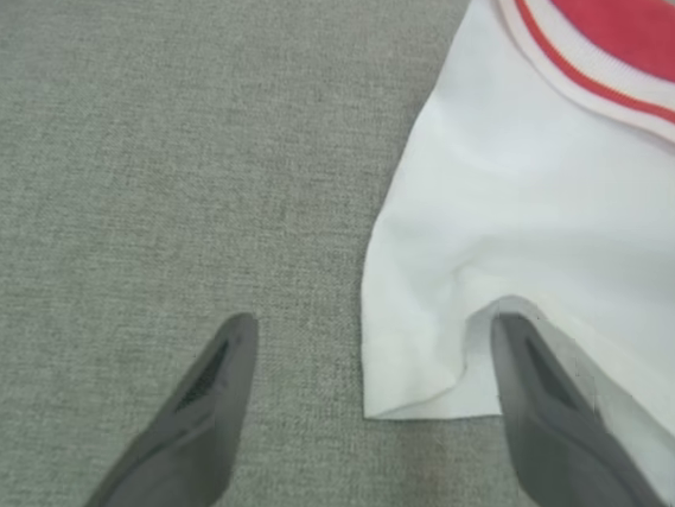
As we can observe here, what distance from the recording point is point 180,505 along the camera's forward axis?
7.5 centimetres

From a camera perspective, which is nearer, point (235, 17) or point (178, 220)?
point (178, 220)

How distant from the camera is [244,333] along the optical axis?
0.330ft

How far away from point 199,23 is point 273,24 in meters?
0.028

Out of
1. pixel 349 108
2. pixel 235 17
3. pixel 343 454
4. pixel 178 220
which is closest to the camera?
pixel 343 454

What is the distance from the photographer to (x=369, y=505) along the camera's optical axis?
0.127m

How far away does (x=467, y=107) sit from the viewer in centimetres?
15.3

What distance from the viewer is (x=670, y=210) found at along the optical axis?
13.6cm

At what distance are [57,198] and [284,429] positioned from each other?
0.094 m

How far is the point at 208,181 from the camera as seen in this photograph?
0.582ft

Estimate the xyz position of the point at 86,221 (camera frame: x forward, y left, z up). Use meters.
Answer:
(0.164, 0.070, 0.009)

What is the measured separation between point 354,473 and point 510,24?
0.395ft

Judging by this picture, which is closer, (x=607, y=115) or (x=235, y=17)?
(x=607, y=115)

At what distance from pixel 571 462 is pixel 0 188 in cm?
16.7

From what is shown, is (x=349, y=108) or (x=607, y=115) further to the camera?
(x=349, y=108)

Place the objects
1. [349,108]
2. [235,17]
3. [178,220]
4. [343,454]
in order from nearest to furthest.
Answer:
[343,454], [178,220], [349,108], [235,17]

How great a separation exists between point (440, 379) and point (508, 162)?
0.189 feet

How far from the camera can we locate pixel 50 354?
14.0 centimetres

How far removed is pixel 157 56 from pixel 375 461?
6.44 inches

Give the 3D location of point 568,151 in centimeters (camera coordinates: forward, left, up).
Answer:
(14.4, -5.8, 2.6)

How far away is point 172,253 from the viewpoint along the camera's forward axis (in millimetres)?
160

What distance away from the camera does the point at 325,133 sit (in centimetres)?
19.5

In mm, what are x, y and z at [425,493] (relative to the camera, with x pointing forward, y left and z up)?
(129, -21, -57)
